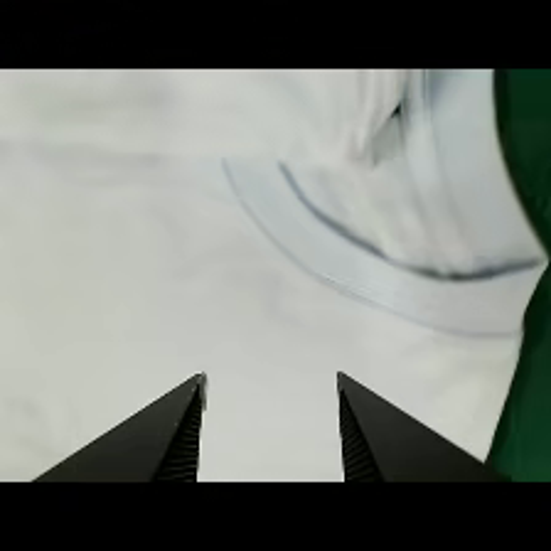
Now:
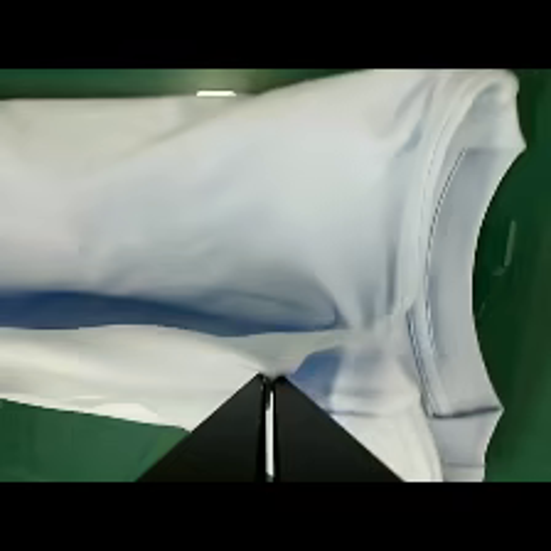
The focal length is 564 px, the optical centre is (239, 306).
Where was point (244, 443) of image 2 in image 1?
on the gripper
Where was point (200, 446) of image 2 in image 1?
on the gripper
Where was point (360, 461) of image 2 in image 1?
on the gripper
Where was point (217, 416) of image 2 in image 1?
on the gripper
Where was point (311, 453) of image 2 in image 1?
on the gripper
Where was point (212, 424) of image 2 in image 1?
on the gripper
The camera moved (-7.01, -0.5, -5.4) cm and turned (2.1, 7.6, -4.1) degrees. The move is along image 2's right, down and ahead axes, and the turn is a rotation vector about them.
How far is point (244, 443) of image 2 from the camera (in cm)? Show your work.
In image 1: it moves with the camera, so can't triangulate
Depth ~ 11.9 cm
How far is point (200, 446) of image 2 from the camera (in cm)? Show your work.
In image 1: it moves with the camera, so can't triangulate
Depth ~ 11.8 cm
